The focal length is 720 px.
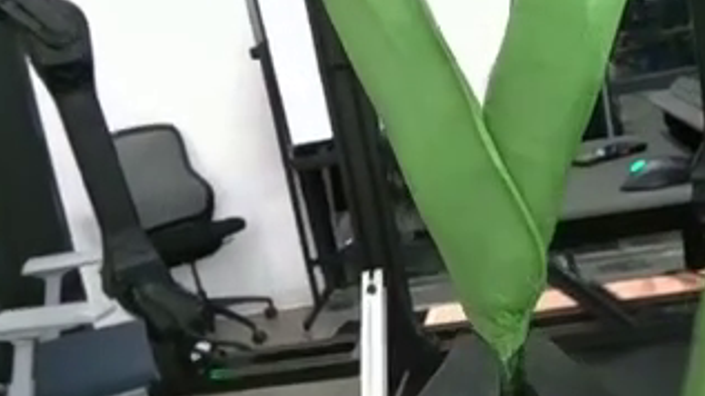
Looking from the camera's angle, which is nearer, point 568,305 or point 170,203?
point 568,305

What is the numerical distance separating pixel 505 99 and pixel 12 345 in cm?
191.2

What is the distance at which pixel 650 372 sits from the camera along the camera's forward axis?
592 mm

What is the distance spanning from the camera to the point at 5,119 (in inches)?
97.08

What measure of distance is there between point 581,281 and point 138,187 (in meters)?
3.26

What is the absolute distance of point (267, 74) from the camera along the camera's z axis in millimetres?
3505

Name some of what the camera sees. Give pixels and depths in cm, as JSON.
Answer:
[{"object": "green stem", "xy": [503, 348], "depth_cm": 9.4}]

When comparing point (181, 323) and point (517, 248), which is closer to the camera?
point (517, 248)

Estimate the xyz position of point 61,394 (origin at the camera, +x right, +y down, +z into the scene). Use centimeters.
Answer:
(-68.7, 47.2, 179.1)

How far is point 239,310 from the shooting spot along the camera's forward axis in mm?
3889

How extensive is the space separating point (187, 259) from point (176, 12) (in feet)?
3.96

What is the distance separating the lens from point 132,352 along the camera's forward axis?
1.91m

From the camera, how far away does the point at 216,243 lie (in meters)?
3.78

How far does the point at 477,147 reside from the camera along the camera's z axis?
0.11m

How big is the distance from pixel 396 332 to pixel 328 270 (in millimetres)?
3175

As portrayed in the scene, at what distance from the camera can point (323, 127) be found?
11.409 feet

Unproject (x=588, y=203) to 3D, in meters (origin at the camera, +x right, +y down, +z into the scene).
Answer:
(0.340, 0.007, 1.007)

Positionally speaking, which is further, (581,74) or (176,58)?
(176,58)
